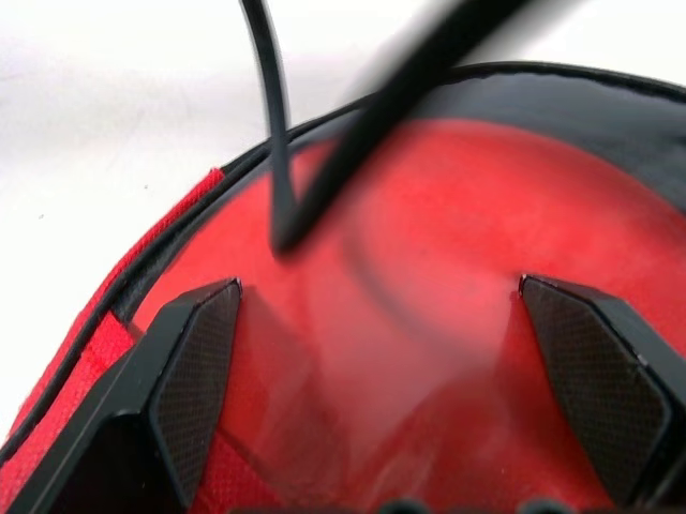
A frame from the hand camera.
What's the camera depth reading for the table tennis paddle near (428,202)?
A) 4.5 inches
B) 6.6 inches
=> A
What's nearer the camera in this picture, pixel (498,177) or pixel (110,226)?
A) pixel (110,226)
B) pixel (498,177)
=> B
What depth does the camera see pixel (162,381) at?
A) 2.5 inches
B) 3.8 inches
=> A
